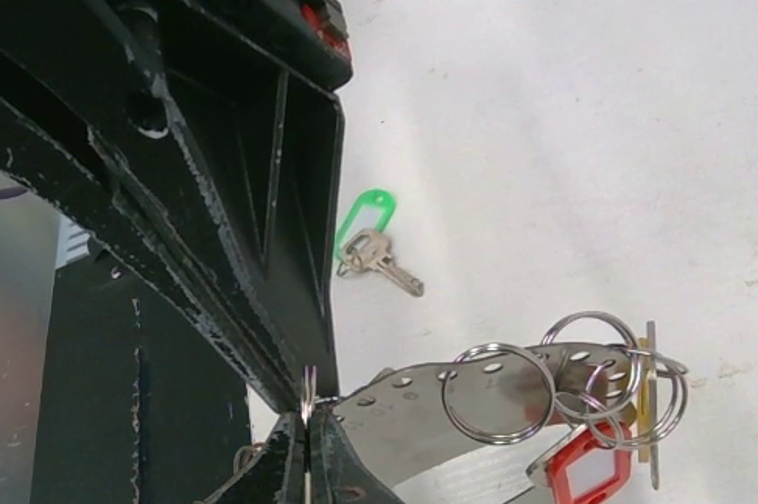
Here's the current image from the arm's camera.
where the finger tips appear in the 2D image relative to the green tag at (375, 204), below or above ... below
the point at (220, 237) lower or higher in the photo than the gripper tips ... higher
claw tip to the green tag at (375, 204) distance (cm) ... 24.0
